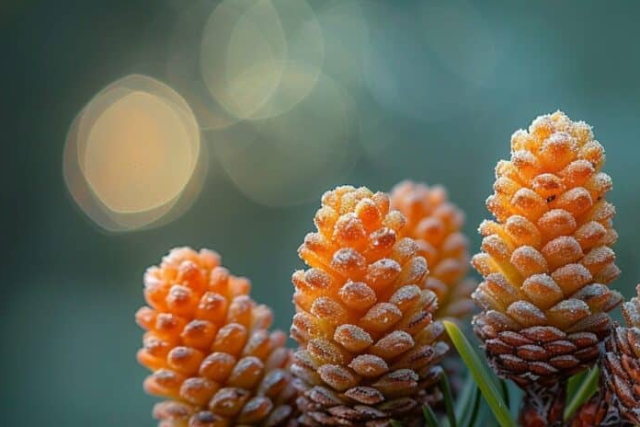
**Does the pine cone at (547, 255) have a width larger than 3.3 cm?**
No

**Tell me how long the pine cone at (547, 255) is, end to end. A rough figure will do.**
4 cm

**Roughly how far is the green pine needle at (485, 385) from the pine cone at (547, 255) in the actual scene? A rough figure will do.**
2 cm

